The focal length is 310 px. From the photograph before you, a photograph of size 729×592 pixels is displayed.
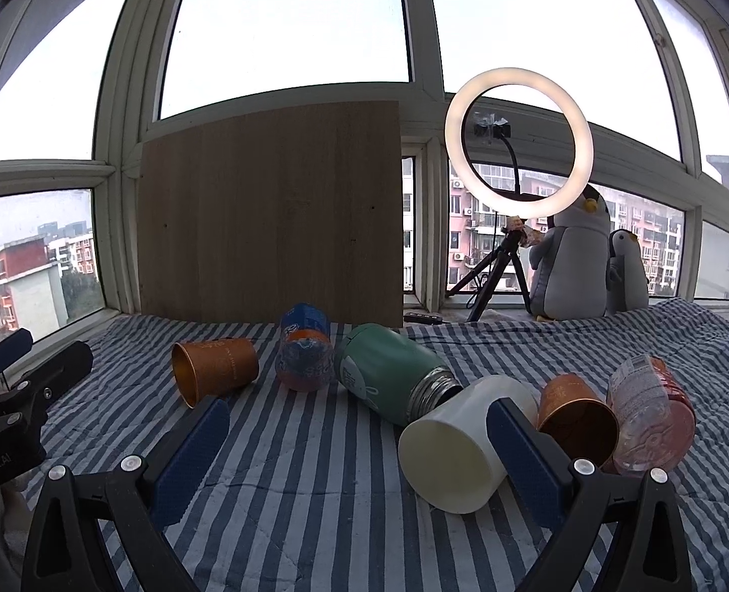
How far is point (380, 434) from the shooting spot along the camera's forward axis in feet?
0.839

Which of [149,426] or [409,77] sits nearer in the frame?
[149,426]

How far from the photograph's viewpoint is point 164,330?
46.5cm

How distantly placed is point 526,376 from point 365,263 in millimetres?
310

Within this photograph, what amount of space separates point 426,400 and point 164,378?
0.324 m

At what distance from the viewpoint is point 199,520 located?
0.491 feet

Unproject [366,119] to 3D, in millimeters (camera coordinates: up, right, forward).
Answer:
(311, 6, 481)

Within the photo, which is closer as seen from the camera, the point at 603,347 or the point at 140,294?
the point at 603,347

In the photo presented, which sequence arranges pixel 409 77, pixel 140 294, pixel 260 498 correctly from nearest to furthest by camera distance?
1. pixel 260 498
2. pixel 409 77
3. pixel 140 294

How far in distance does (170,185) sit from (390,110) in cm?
45.2

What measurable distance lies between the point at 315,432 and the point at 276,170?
437 millimetres

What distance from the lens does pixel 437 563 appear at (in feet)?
0.422

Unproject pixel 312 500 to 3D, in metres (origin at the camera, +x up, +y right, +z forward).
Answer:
(-0.145, -0.037, 0.183)

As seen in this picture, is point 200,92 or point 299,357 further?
point 200,92

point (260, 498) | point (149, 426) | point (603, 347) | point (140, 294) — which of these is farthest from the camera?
point (140, 294)

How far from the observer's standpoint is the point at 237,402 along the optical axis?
0.986 feet

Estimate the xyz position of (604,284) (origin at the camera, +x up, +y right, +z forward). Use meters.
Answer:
(0.029, 0.492, 0.495)

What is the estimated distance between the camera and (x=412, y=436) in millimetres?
185

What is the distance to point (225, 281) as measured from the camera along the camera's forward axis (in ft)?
1.750

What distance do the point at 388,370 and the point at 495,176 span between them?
0.436m

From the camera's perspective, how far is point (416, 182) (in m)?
0.580

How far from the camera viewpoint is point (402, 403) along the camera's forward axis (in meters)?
0.240

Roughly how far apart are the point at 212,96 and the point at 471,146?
21.79 inches
